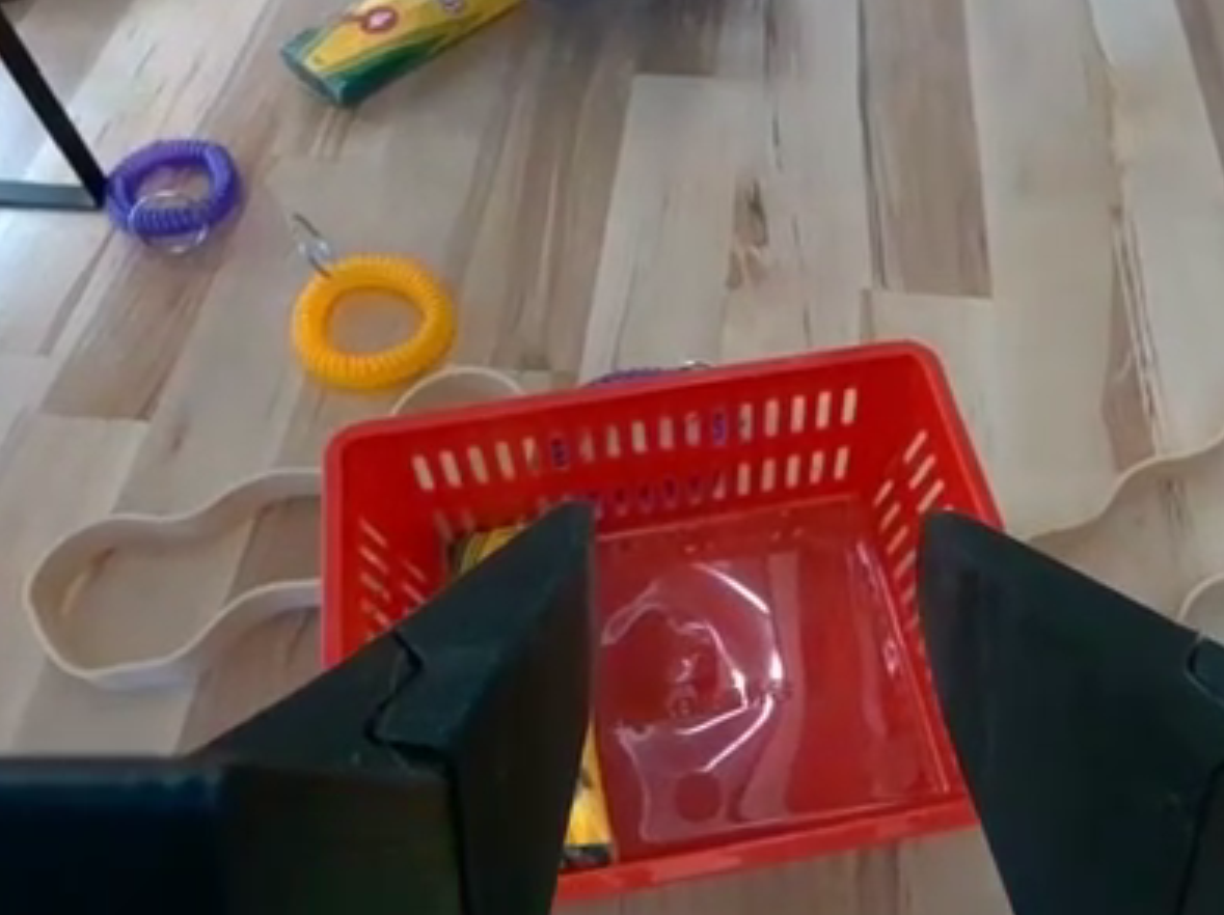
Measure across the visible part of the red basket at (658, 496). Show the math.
True size ~ 11.3 cm
Opposite edges: (625, 380), (707, 871)
Size in pixels = sqrt((707 - 625)**2 + (871 - 380)**2) = 498 px
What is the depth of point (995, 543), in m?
0.09
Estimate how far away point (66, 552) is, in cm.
28.2
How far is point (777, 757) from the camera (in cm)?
25.3
